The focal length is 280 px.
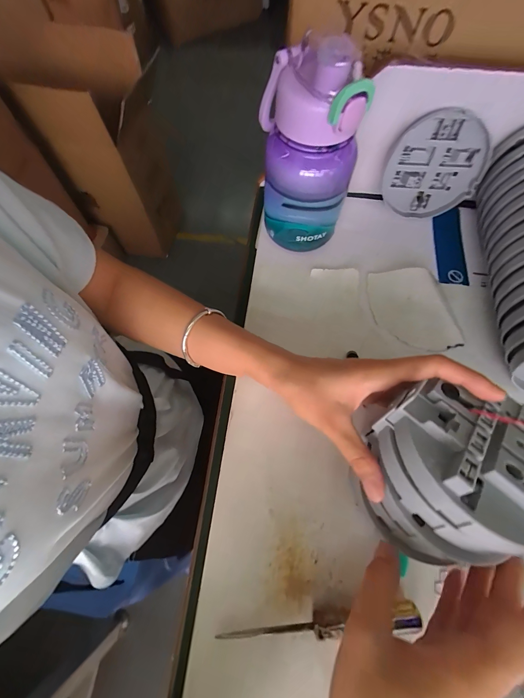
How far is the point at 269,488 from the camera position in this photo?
0.25 m

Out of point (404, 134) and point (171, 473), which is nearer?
point (404, 134)

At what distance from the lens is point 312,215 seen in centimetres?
35.8

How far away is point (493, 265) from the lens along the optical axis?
29.7cm

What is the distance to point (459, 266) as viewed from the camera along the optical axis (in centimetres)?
34.4

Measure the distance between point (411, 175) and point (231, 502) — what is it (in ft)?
1.32

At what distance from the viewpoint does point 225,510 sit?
0.813 feet

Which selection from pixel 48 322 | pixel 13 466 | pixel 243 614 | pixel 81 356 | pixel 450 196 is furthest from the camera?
pixel 450 196

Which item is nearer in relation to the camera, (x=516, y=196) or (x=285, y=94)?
(x=285, y=94)

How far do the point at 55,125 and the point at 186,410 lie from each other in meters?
1.04

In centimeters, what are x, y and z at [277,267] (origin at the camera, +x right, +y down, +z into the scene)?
(1.9, -9.9, 34.9)

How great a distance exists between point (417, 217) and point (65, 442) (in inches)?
17.13

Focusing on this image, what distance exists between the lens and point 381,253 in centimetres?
34.4

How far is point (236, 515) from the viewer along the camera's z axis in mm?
244

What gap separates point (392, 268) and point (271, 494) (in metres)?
0.28

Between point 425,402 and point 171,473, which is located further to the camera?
point 171,473

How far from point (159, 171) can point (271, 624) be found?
1.38 metres

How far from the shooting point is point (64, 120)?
86.4 centimetres

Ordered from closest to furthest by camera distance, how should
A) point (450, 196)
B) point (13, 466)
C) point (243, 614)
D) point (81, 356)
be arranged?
point (13, 466)
point (81, 356)
point (243, 614)
point (450, 196)

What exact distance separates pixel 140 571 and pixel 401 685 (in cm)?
49.4

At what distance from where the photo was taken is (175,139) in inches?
41.16

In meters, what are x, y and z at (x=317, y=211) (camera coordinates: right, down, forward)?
(0.070, -0.172, 0.362)

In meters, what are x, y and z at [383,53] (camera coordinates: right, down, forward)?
(0.140, -0.340, 0.336)
